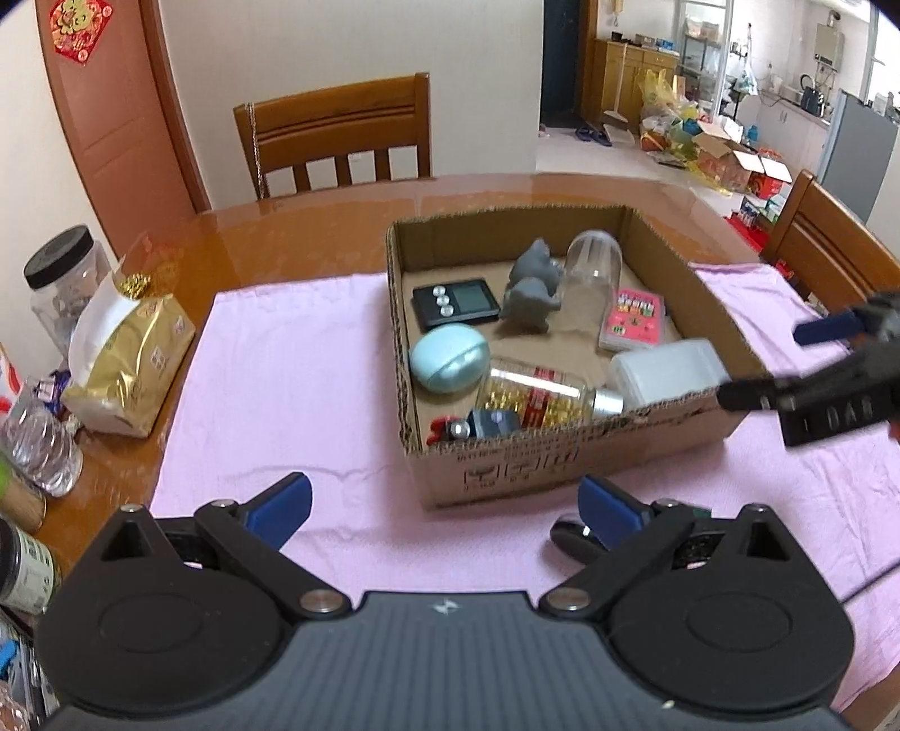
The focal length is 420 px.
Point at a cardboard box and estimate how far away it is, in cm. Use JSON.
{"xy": [436, 249], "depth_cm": 39.6}
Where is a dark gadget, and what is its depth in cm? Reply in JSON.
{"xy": [470, 303], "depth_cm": 36.0}
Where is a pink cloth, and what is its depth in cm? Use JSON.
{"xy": [298, 359], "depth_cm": 35.4}
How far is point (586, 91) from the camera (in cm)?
304.3
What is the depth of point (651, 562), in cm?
6.9
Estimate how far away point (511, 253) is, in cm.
41.3
